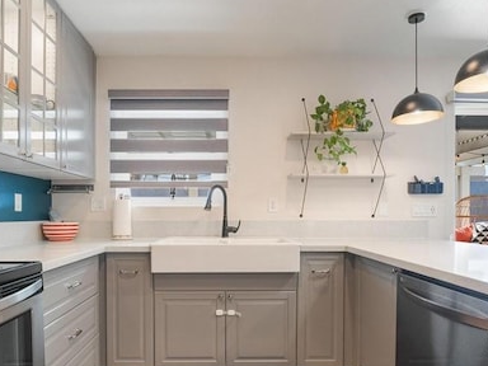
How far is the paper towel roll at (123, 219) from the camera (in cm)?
261.3
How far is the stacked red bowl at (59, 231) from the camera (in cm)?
245.3
